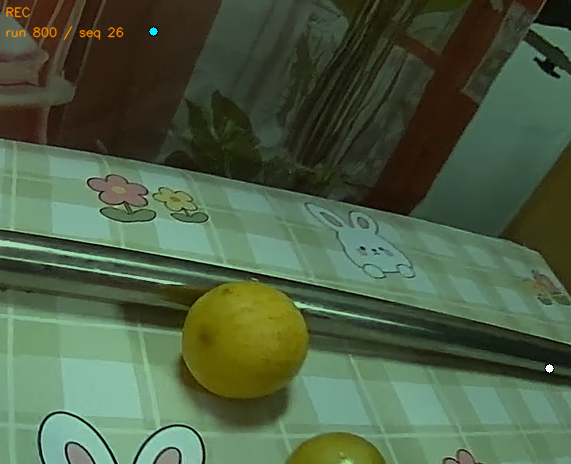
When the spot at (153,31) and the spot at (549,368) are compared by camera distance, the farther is the spot at (153,31).
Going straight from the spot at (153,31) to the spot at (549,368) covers 44.6 cm.
